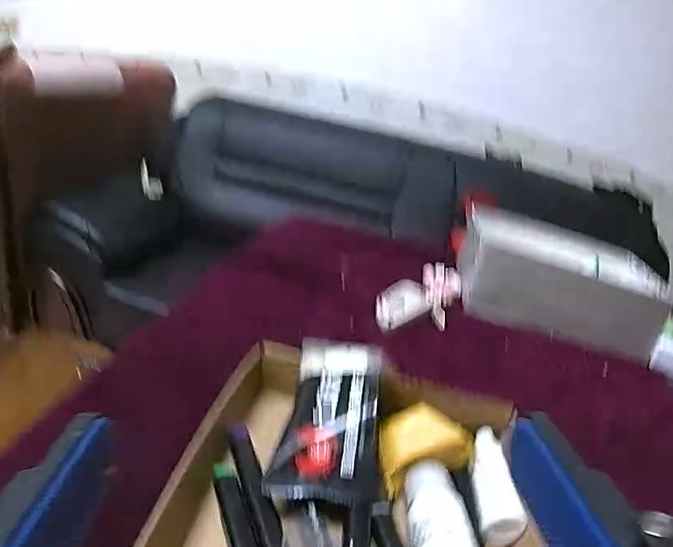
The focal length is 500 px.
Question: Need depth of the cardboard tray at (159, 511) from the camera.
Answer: Approximately 19.4 centimeters

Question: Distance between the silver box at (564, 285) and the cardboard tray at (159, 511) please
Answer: Approximately 51.5 centimeters

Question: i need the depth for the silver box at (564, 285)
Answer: Approximately 55.6 centimeters

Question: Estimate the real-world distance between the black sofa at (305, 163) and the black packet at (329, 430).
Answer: Approximately 137.4 centimeters

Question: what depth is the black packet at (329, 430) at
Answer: Approximately 26.0 centimeters

